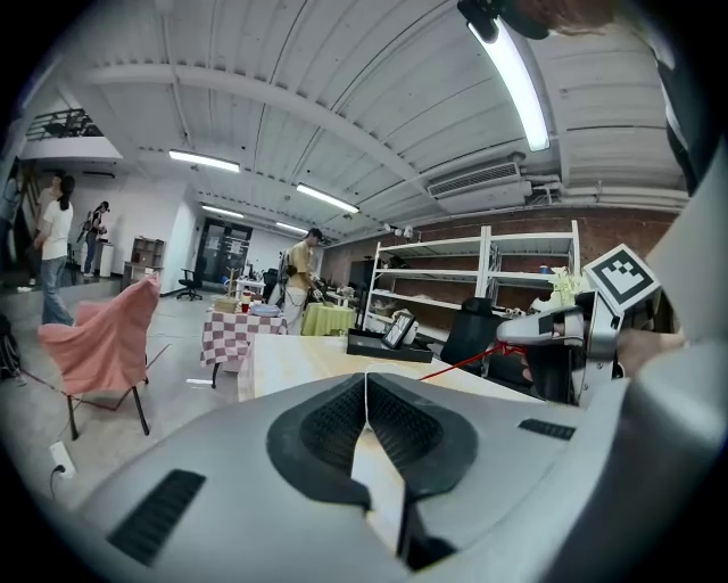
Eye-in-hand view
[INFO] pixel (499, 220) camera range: 206cm.
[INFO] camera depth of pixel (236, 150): 195cm.
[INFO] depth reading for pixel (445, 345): 160cm.
